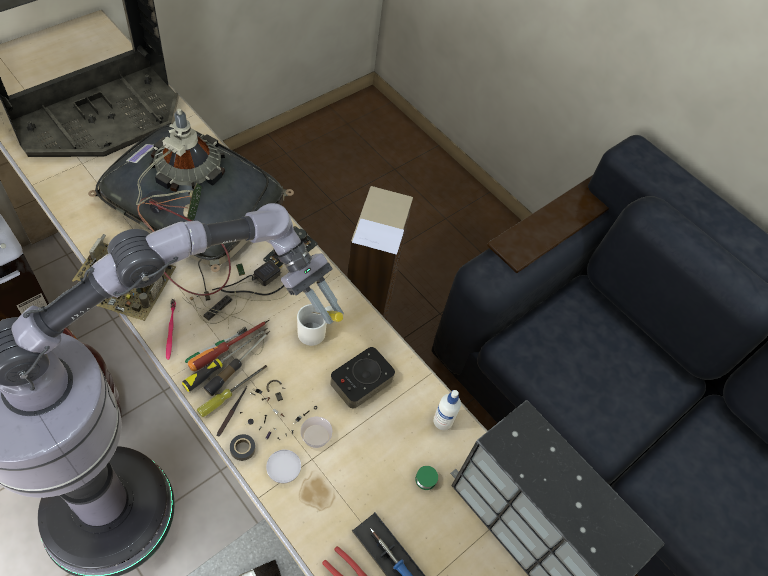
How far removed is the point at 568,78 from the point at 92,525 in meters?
2.440

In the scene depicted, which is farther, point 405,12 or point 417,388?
point 405,12

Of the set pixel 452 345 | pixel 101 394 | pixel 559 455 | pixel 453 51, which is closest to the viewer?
pixel 559 455

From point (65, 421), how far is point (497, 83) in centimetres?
241.3

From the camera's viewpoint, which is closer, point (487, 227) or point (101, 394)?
point (101, 394)

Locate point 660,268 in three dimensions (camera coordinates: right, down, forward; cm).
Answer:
(97.1, -6.8, 252.6)

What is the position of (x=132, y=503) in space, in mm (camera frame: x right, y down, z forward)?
(-837, 717, 2395)

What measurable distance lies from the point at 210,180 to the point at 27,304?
0.887m

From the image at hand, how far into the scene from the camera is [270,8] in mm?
3205

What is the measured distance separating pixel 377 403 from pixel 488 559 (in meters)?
0.472

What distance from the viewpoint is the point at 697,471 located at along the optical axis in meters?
2.458

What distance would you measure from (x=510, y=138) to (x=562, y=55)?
0.559 metres

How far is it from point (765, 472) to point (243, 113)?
2737 millimetres

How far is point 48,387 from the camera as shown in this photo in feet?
5.322

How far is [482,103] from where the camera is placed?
3449 millimetres

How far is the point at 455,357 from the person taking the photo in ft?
9.498

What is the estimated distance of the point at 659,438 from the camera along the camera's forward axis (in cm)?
269.0

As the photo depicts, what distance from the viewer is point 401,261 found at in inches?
134.41

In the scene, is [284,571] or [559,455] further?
[284,571]

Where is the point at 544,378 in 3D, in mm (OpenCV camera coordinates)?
(579, 327, 2596)

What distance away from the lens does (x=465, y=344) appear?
2786 mm

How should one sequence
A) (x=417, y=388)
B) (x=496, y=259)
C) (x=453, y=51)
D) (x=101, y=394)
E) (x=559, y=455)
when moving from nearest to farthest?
(x=559, y=455), (x=101, y=394), (x=417, y=388), (x=496, y=259), (x=453, y=51)

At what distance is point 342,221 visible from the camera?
3510 millimetres
